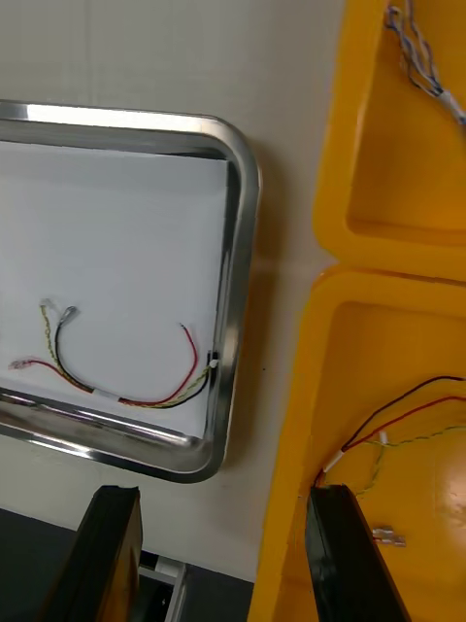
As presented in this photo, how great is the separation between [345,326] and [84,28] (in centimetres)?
26.1

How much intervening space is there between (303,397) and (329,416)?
0.273 ft

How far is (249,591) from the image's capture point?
0.351m

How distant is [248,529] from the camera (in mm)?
332

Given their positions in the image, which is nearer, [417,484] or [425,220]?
[425,220]

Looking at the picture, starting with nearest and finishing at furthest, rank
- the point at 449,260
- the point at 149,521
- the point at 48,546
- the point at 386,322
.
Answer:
1. the point at 449,260
2. the point at 386,322
3. the point at 149,521
4. the point at 48,546

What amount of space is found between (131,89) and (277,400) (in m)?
0.240

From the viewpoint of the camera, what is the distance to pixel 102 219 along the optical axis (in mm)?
278

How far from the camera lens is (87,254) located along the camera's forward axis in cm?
28.8

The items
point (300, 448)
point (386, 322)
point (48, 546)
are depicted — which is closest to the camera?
point (300, 448)

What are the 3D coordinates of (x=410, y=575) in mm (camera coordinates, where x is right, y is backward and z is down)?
(148, -303, 212)

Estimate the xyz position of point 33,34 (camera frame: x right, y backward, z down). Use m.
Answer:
(-0.129, -0.255, -0.186)

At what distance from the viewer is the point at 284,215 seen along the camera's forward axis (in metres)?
0.252

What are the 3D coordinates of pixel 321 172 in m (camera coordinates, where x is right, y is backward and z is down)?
(0.045, -0.178, -0.064)

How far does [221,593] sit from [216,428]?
0.669 feet

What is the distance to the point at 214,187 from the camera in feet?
0.832

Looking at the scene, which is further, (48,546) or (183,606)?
(48,546)

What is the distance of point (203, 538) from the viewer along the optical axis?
1.139 feet

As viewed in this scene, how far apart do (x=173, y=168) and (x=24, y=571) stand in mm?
454

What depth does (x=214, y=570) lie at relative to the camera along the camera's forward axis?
14.01 inches

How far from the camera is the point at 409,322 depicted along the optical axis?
25.1 cm

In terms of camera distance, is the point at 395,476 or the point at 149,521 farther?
the point at 149,521
